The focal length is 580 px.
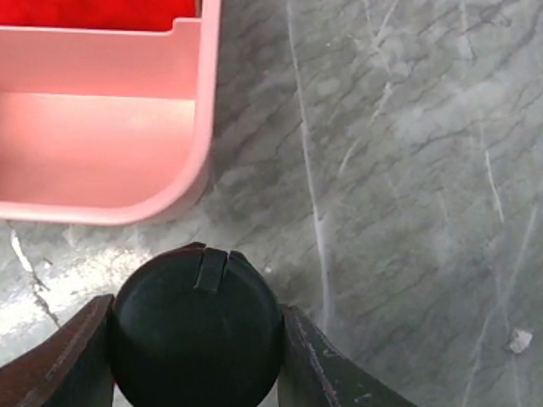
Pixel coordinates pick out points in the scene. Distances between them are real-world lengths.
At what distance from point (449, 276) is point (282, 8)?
0.14 metres

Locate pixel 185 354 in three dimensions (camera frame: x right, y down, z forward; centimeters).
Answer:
(-2.0, 3.5, 13.1)

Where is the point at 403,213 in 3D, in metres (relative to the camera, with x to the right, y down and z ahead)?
(0.055, 0.004, 0.250)

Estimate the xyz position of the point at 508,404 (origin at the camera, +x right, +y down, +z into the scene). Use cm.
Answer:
(9.7, 8.3, 23.9)

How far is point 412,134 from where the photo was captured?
25.5 centimetres

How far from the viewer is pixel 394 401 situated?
8.4 centimetres

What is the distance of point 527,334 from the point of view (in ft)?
0.80

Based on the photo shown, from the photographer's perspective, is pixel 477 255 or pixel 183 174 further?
pixel 477 255

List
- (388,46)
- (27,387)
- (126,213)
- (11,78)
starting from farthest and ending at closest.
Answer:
(388,46), (11,78), (126,213), (27,387)

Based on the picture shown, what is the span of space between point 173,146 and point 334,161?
0.227ft

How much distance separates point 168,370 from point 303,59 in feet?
0.55

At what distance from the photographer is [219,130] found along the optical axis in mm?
254

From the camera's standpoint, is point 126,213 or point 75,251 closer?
point 126,213

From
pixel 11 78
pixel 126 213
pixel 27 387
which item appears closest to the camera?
pixel 27 387

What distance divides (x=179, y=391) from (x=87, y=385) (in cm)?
3.4

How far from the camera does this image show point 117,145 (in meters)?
0.25

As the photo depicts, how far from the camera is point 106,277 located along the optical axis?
24.4 centimetres

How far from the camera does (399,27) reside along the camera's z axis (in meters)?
0.26

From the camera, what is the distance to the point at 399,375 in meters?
0.24

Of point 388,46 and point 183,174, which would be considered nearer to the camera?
point 183,174

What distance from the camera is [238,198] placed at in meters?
0.25

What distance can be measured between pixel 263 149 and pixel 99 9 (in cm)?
9.0

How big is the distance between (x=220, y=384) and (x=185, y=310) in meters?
0.02
